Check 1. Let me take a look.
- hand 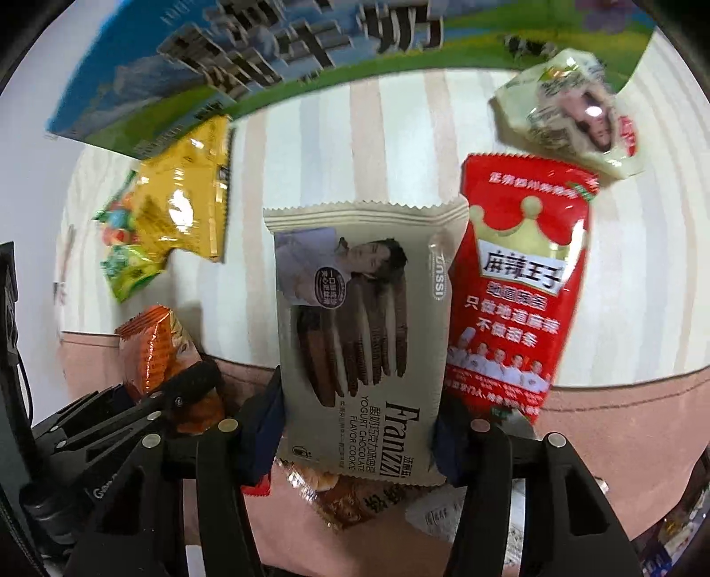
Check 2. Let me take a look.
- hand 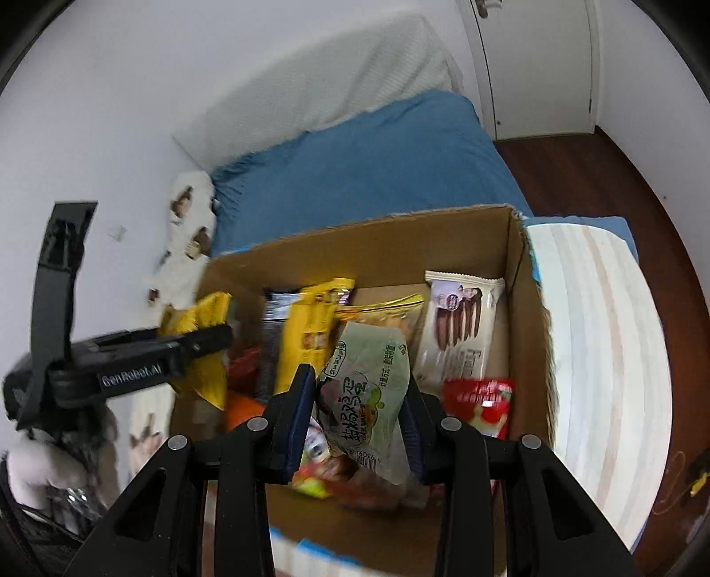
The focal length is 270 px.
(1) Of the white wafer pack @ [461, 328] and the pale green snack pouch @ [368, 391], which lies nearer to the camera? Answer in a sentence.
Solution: The pale green snack pouch is nearer.
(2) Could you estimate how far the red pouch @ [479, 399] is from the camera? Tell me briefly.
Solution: Roughly 18.3 centimeters from the viewpoint.
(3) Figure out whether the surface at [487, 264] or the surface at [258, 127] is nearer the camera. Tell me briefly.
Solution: Going with the surface at [487, 264].
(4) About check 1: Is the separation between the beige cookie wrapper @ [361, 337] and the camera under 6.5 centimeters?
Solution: Nope
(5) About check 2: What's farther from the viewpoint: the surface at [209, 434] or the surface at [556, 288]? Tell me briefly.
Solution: Probably the surface at [209, 434].
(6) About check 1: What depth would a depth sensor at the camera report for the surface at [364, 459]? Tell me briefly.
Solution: Looks like 9.0 centimeters.
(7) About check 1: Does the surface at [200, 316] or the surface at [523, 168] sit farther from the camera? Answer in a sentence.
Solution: The surface at [200, 316] is further.
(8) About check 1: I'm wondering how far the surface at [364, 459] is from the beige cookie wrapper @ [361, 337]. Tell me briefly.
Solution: Close to 4.9 centimeters.
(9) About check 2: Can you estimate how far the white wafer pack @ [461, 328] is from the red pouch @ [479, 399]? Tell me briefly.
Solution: Looks like 6.3 centimeters.
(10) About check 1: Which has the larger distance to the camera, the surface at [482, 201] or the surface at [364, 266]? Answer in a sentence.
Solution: It would be the surface at [482, 201].
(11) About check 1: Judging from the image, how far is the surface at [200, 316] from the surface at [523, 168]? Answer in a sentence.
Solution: They're about 21.9 centimeters apart.
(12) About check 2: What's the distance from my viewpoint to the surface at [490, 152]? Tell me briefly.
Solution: Looks like 79.1 centimeters.
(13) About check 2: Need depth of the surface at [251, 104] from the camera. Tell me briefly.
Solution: Close to 112.8 centimeters.
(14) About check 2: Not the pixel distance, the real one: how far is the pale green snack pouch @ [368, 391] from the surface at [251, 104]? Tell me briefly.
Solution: Roughly 161.6 centimeters.
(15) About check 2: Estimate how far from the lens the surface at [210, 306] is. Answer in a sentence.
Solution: I'd say 20.7 centimeters.
